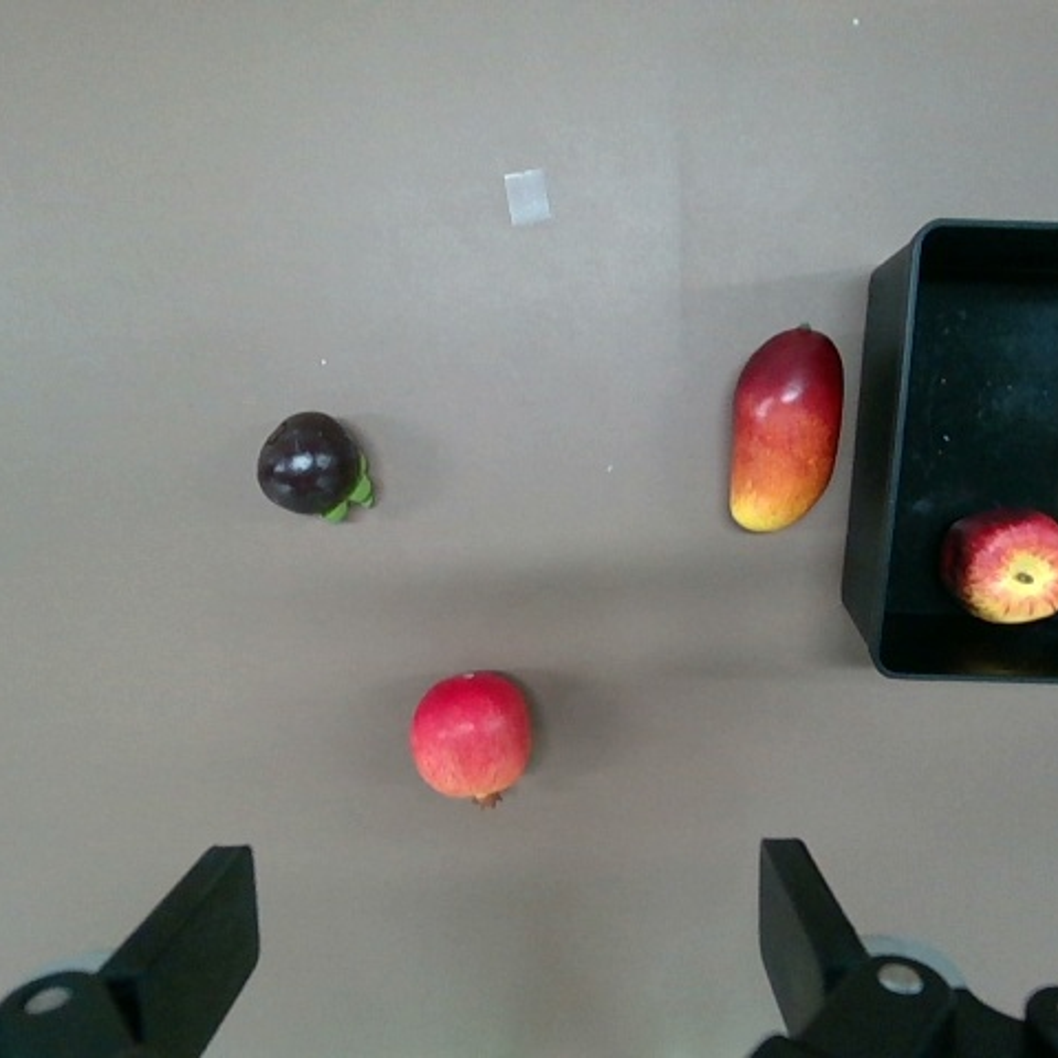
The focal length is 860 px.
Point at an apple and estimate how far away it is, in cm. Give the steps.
Pixel: (1008, 556)
Endpoints: (1009, 508), (1009, 622)
Size in the image = 622 - 508 = 114 px
Actual size ≈ 6.8 cm
Depth = focal length · actual size / size in the image = 860 · 6.8 / 114 = 51.3 cm
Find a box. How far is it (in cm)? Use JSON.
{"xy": [1008, 331], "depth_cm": 52.7}
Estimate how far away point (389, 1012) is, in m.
0.638
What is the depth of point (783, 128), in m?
0.506
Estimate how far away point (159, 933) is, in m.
0.119
